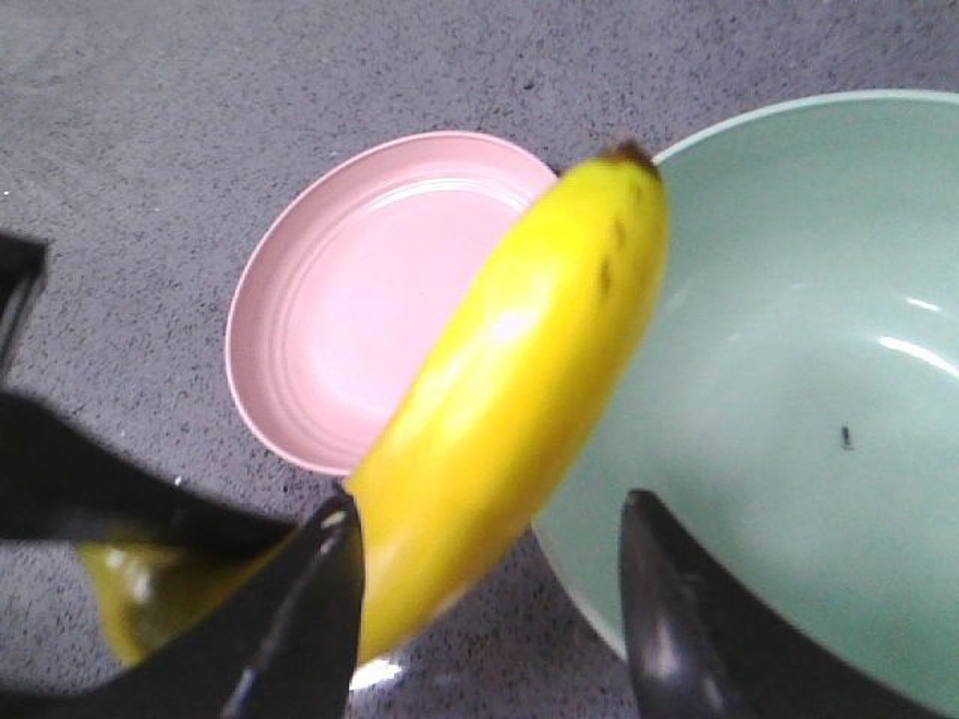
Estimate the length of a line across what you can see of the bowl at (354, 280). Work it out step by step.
Actual size ≈ 19.2 cm
Opposite edges: (254, 432), (461, 132)
Apparent size = √((461 − 254)² + (432 − 132)²) = 364 px
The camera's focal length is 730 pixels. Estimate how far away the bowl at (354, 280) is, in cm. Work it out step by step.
Depth = focal length × actual size / apparent size = 730 × 19.2 / 364 = 38.5 cm
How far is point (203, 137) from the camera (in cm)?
52.2
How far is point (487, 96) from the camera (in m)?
0.44
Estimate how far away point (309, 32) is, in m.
0.54
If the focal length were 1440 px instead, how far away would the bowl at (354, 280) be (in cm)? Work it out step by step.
Depth = focal length × actual size / apparent size = 1440 × 19.2 / 364 = 76.0 cm
